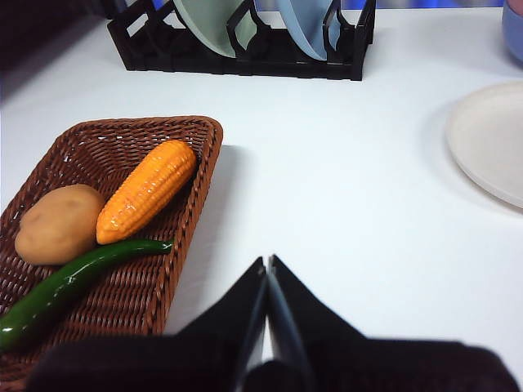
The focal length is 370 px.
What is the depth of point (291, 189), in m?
0.394
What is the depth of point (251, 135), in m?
0.465
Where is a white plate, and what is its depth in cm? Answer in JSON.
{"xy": [491, 138], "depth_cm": 39.5}
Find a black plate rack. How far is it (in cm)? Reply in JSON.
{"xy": [245, 49], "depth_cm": 56.7}
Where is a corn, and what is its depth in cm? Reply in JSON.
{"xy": [147, 189], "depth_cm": 34.1}
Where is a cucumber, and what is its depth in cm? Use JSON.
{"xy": [60, 286], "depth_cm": 30.1}
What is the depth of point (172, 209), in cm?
38.2
